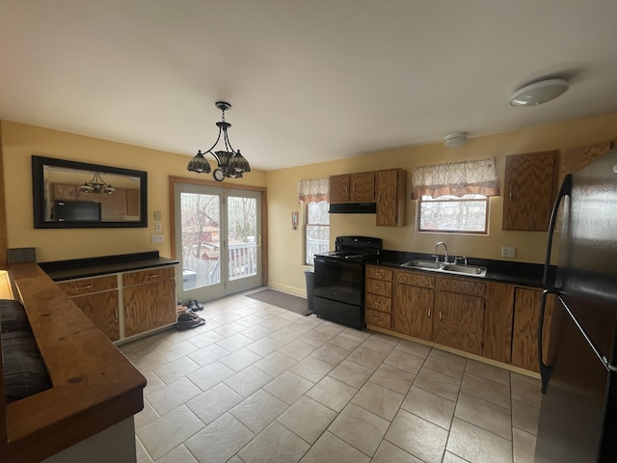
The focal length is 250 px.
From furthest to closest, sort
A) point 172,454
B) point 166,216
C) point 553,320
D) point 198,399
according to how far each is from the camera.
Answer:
point 166,216
point 198,399
point 172,454
point 553,320

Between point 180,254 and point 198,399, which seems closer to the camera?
point 198,399

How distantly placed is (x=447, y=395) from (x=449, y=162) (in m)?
2.46

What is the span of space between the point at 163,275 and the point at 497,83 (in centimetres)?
375

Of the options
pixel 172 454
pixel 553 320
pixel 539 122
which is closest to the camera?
pixel 553 320

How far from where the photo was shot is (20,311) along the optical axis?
138cm

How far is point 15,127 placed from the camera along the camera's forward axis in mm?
2539

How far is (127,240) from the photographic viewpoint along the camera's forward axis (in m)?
3.32

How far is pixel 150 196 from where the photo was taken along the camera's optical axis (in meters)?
3.52

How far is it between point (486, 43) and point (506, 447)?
8.04ft

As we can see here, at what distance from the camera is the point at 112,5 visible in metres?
1.16

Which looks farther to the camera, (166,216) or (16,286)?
(166,216)

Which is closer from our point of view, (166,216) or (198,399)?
(198,399)

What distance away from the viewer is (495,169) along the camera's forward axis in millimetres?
2781

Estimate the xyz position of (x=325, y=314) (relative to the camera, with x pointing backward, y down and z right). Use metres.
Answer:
(-3.58, 1.18, 0.24)

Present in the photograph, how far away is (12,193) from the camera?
2547 mm

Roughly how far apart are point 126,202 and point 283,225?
2.49 metres

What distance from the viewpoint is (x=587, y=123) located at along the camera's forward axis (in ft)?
7.76

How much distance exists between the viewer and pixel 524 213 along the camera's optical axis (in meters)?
2.56

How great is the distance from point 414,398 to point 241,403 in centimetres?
138

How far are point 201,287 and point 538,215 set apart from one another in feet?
14.8

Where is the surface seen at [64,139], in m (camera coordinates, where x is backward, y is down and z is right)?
(-2.80, -1.02, -2.71)

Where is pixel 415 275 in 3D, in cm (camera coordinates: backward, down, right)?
(-290, 50, 122)
